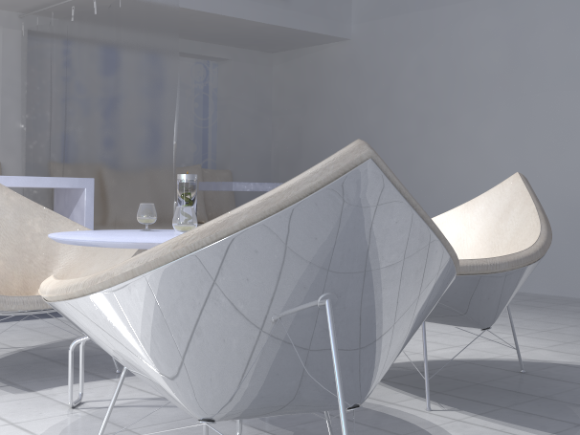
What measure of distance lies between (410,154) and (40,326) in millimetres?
3625

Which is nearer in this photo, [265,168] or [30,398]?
[30,398]

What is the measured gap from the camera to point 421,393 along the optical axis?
2.90 meters

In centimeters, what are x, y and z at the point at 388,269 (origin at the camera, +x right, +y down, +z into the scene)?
(18, 10, 162)

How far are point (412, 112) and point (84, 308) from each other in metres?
5.46

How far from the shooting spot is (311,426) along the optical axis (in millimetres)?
2448

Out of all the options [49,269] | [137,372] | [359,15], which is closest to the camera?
[137,372]

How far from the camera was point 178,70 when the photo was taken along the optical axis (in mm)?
4787

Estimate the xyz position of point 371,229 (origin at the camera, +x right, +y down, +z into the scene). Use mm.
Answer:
(146, 22, 1535)

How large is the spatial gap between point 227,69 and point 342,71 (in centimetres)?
108

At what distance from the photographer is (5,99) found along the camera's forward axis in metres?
6.16

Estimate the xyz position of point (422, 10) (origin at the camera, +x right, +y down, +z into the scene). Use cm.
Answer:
(104, -163, 671)

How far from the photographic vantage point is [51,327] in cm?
408

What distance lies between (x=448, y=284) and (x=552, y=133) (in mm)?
4405

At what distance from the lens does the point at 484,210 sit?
3.29 m

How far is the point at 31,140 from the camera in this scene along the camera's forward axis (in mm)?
6072

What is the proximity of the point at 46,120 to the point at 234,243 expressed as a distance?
479cm

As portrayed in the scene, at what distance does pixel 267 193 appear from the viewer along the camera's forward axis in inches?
58.2

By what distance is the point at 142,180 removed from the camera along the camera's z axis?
200 inches

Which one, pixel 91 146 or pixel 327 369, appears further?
pixel 91 146

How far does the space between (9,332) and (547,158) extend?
3.82m

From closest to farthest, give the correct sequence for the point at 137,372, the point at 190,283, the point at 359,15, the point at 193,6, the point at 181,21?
the point at 190,283 → the point at 137,372 → the point at 193,6 → the point at 181,21 → the point at 359,15
